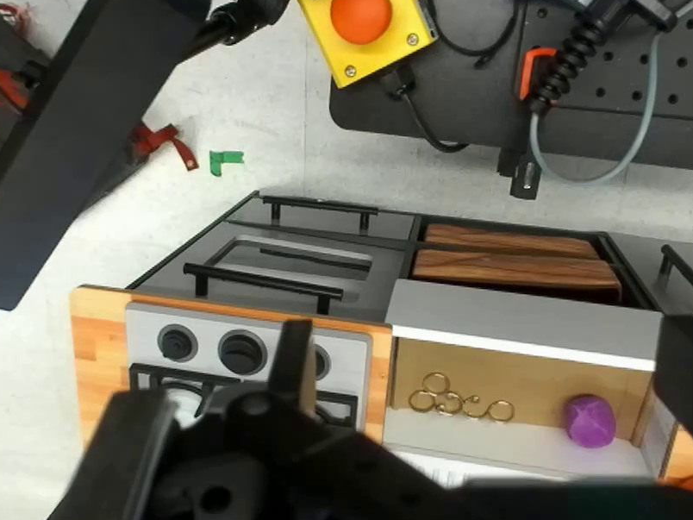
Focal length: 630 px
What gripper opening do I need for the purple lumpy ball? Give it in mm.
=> 62 millimetres
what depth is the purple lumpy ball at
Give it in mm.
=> 787 millimetres
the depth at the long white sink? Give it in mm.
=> 798 millimetres
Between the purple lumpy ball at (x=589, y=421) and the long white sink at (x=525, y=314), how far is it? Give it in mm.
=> 154 millimetres
